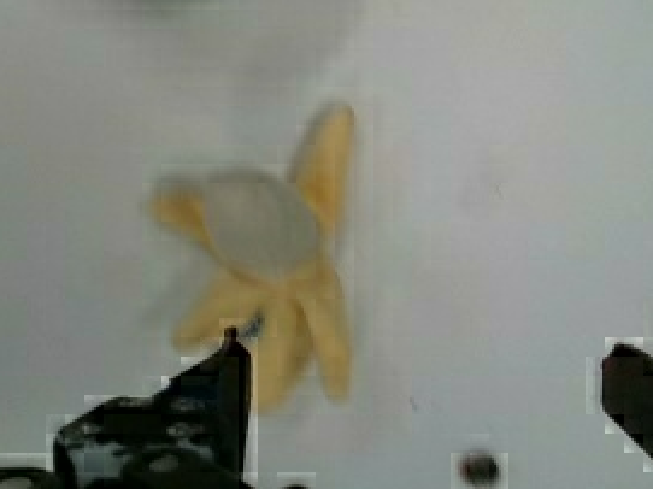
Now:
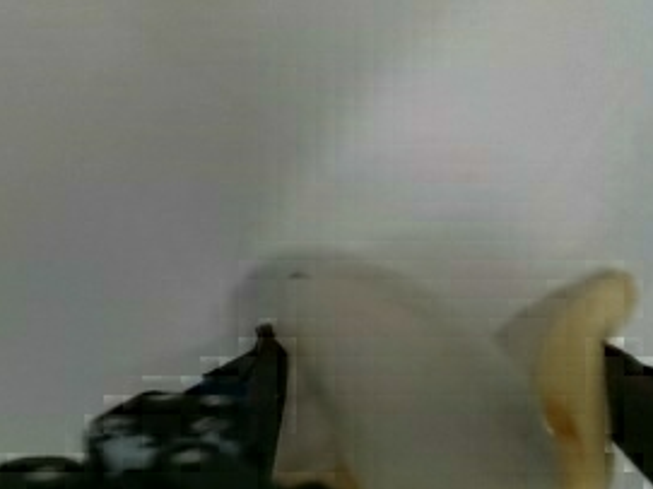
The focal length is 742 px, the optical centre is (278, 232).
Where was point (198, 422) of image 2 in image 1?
on the gripper
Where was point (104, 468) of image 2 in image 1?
on the gripper
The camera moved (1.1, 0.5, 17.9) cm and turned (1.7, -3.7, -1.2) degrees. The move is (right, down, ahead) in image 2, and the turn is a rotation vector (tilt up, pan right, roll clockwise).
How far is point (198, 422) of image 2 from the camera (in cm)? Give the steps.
Same point in image 1: it moves with the camera, so can't triangulate
Depth by eye ~ 11.6 cm
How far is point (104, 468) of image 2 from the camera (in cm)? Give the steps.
Same point in image 1: it moves with the camera, so can't triangulate
Depth by eye ~ 10.2 cm
